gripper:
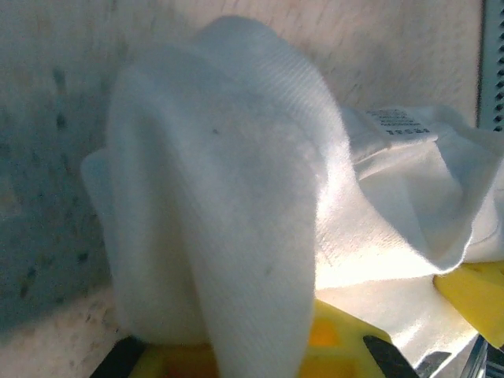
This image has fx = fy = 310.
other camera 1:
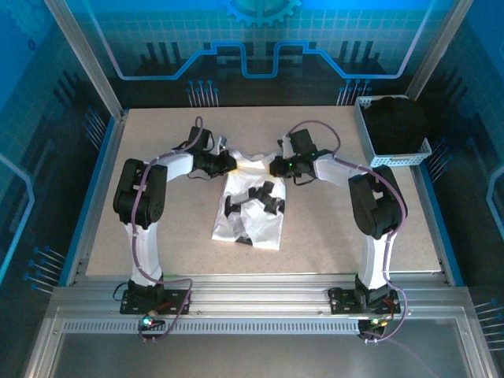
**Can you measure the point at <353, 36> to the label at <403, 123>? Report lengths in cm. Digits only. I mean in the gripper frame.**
8.7

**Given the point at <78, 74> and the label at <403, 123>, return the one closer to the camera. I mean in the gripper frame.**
point at <78, 74>

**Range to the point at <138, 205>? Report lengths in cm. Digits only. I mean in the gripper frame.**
6.4

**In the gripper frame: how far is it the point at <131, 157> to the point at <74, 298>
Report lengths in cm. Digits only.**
5.8

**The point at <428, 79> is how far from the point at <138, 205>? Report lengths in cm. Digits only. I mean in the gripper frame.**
31.0

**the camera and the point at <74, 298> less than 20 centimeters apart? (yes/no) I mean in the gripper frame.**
yes

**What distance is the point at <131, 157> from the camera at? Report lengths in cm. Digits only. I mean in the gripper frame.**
6.3

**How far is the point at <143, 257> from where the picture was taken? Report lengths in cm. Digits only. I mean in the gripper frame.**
6.5

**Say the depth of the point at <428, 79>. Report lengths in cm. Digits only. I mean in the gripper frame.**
28.5

